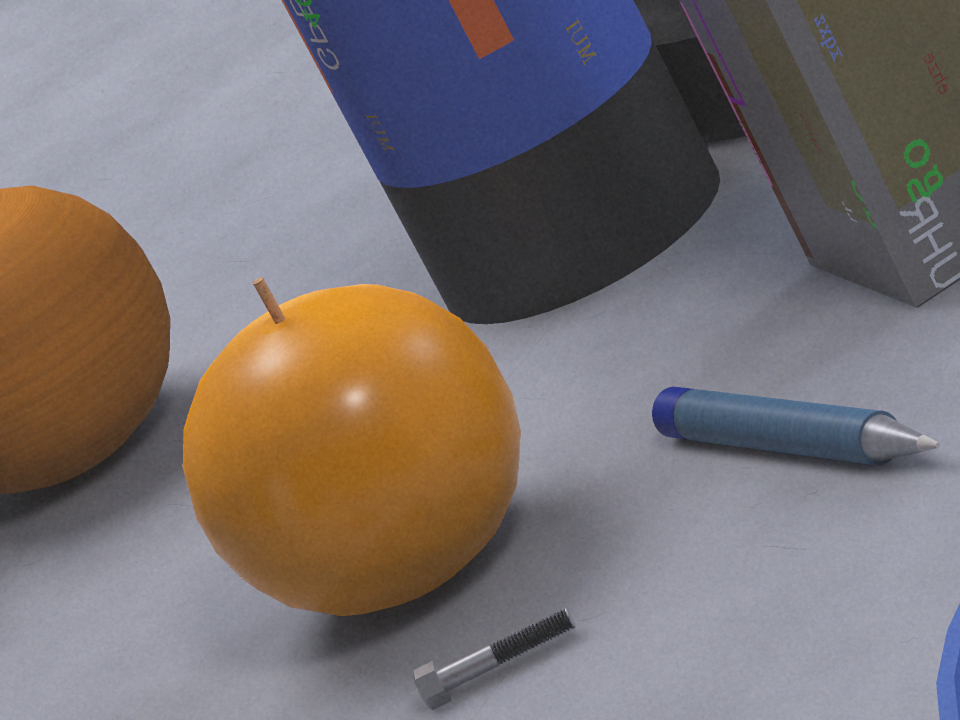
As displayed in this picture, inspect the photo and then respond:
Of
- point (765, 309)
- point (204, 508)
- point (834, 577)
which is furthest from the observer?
point (765, 309)

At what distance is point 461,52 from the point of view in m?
0.935

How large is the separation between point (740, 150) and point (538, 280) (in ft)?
0.235

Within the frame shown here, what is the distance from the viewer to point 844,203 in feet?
2.838

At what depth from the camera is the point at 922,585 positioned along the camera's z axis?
753 mm

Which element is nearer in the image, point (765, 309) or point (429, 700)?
point (429, 700)

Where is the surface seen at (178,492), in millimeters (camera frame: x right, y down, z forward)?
(-74, 32, 973)

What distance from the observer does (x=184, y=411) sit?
3.348ft

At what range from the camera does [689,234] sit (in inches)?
37.95

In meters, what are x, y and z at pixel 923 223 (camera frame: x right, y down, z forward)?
(0.096, -0.030, 0.860)

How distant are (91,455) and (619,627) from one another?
9.35 inches

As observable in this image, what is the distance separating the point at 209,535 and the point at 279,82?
40.8 cm

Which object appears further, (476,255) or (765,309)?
(476,255)

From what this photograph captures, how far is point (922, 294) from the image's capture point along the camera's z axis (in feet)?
2.831

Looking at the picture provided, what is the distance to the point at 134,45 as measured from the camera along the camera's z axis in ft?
4.429

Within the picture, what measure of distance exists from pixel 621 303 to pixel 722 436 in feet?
0.364

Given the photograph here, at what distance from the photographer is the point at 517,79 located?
939 millimetres
